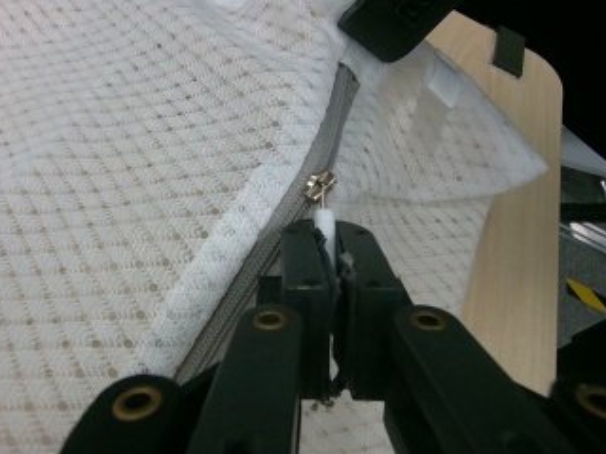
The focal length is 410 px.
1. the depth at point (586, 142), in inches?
53.0 in
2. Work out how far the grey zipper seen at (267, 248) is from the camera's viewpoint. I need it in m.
0.121 m
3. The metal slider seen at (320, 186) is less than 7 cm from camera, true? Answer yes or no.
no
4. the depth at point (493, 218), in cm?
20.8 cm
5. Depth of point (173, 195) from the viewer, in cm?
14.8 cm
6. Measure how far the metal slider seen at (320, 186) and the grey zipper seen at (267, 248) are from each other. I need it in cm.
3.0 cm
